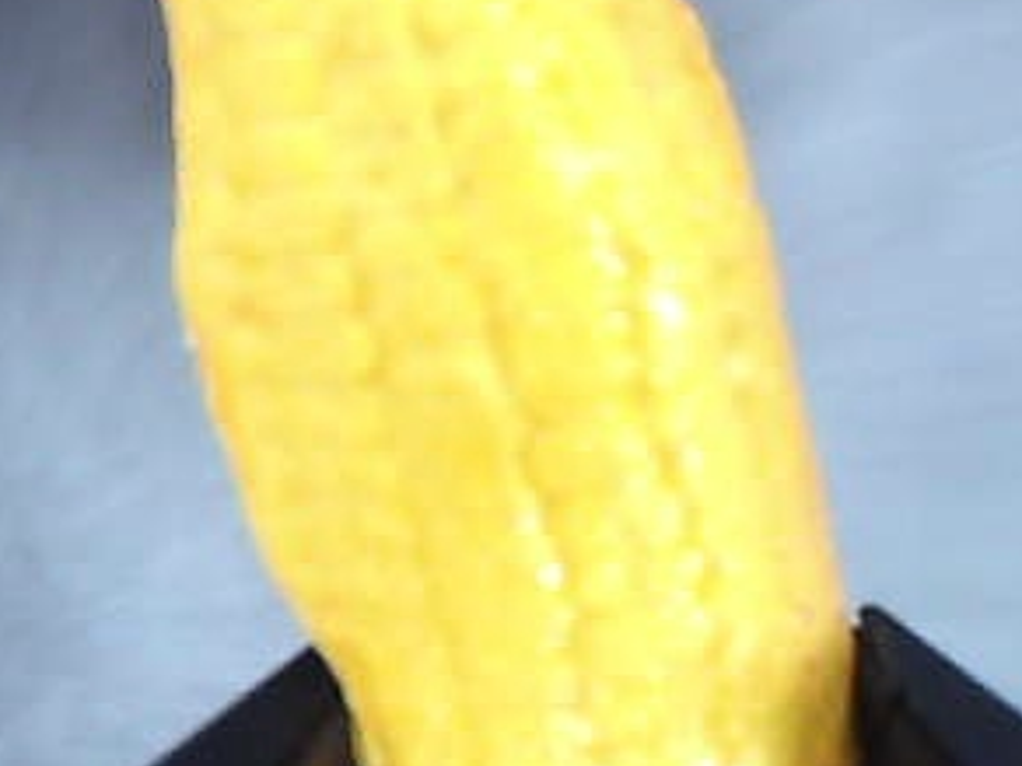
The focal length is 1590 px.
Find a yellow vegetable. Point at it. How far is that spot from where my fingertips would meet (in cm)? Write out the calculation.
Where the fingertips would meet: at (616, 662), depth: about 13.3 cm
Yellow vegetable: at (477, 285), depth: about 10.8 cm
Forward = object depth - fingertip depth = 10.8 - 13.3 = -2.5 cm
Right of the fingertips: about -0.9 cm
Down from the fingertips: about -3.1 cm
Distance = sqrt(forward^2 + right^2 + down^2) = sqrt((-2.5)^2 + (-0.9)^2 + (-3.1)^2) = 4.1 cm
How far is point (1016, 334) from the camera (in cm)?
21.6
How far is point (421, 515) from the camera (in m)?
0.11
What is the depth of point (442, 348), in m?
0.11
